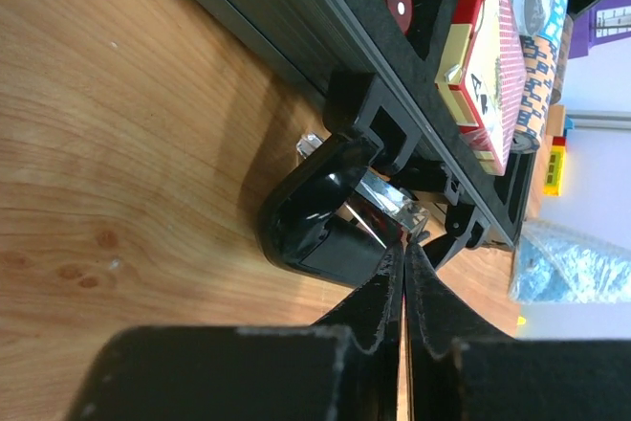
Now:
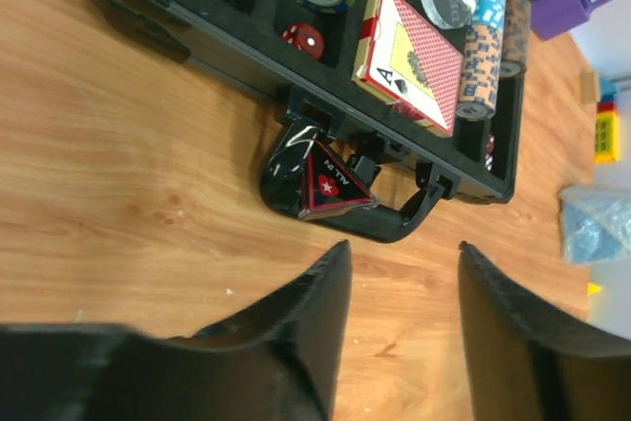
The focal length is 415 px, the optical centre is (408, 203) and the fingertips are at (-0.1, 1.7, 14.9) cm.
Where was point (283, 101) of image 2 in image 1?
[348, 102]
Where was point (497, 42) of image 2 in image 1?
[555, 65]
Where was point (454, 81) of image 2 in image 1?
[517, 105]
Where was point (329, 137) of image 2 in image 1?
[394, 166]
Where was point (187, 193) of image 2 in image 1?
[133, 228]
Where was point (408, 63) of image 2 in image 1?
[494, 73]
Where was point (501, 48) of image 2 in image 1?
[555, 72]
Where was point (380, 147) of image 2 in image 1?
[438, 184]
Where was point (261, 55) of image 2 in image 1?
[351, 14]
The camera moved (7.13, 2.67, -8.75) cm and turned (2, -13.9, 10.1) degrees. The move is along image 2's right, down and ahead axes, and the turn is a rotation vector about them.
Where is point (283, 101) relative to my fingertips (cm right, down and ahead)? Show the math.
Same point in image 1: (348, 102)
Lens distortion: small
With the camera's turn undone = (348, 102) rotated by (-2, 13.9, -10.1) degrees = (434, 121)
Shift in x = 434 - 283 = 151 px
Pixels from centre = 434 - 408 = 26 px
Depth = (focal length × move right - pixels from centre × move ahead) / shift = (415 × 7.13 - 26 × (-8.75)) / 151 = (2958.95 - (-227.5)) / 151 = 3186.45 / 151 = 21.1 cm
Right of the camera = (x - centre x) × depth / focal length = (283 - 408) × 21.1 / 415 = -6.4 cm
Down from the camera = (y - centre y) × depth / focal length = (101 - 203) × 21.1 / 415 = -5.2 cm
From the fingertips = (right, down, depth) - fingertips = (-6.4, -5.2, 21.1) - (-0.1, 1.7, 14.9) = (-6.3, -6.9, 6.2) cm
Between the fingers? no
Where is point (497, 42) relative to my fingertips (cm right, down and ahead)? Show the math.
Same point in image 1: (555, 65)
Lens distortion: small
With the camera's turn undone = (555, 65) rotated by (-2, 13.9, -10.1) degrees = (648, 30)
Shift in x = 648 - 497 = 151 px
Pixels from centre = 648 - 408 = 240 px
Depth = (focal length × move right - pixels from centre × move ahead) / shift = (415 × 7.13 - 240 × (-8.75)) / 151 = (2958.95 - (-2100)) / 151 = 5058.95 / 151 = 33.5 cm
Right of the camera ≈ 7.3 cm
Down from the camera ≈ -13.1 cm
From the fingertips = (right, down, depth) - fingertips = (7.3, -13.1, 33.5) - (-0.1, 1.7, 14.9) = (7.4, -14.8, 18.6) cm
Between the fingers? no
